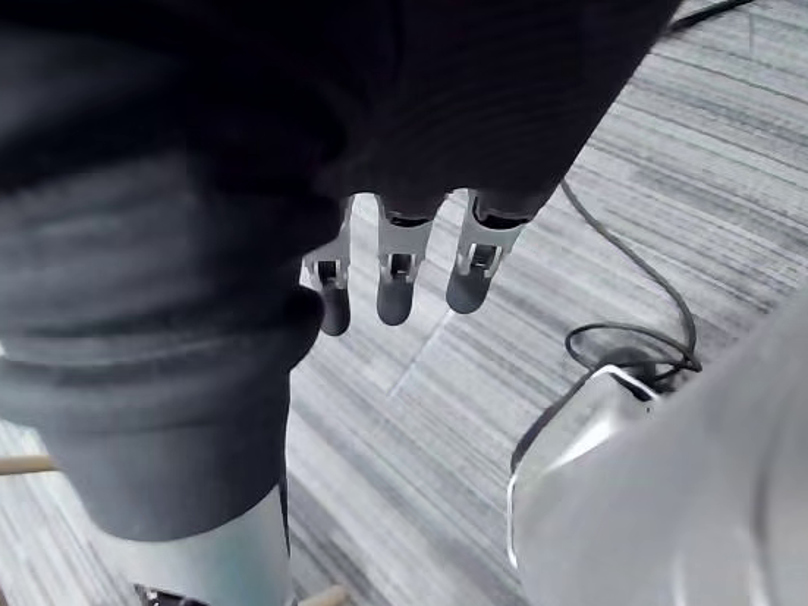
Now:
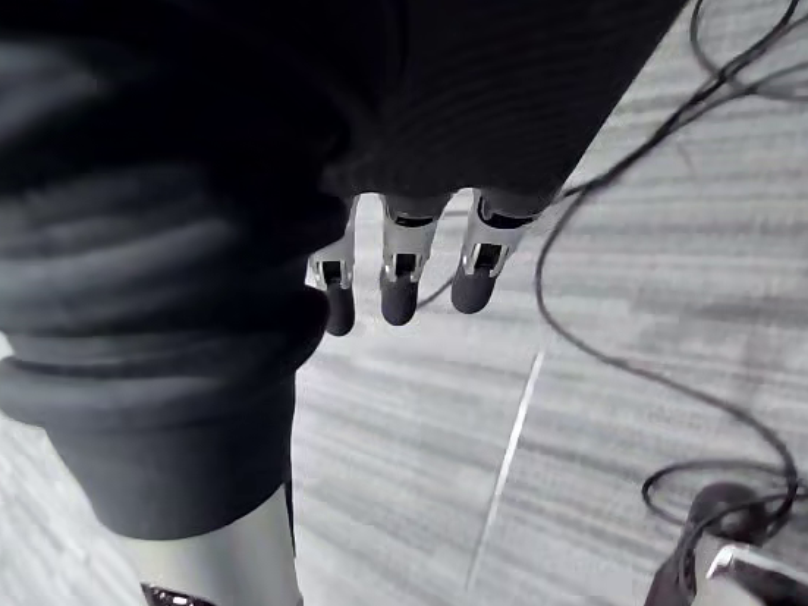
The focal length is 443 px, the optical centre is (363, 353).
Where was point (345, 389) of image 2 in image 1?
hidden
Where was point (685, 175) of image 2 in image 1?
[742, 52]
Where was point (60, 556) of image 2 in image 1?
out of view
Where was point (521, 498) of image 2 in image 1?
[462, 329]
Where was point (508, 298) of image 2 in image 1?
hidden
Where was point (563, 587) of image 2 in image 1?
[470, 405]
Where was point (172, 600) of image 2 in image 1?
on the gripper
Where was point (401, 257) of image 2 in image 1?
on the gripper
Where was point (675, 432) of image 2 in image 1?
[616, 299]
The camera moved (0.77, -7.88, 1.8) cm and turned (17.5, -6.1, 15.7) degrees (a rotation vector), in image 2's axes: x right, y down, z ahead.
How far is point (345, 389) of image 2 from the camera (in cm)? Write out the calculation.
In image 1: hidden, so can't triangulate
Estimated depth ≈ 75.5 cm
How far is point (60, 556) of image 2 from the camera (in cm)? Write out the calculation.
In image 1: out of view, so can't triangulate
Estimated depth ≈ 119.9 cm
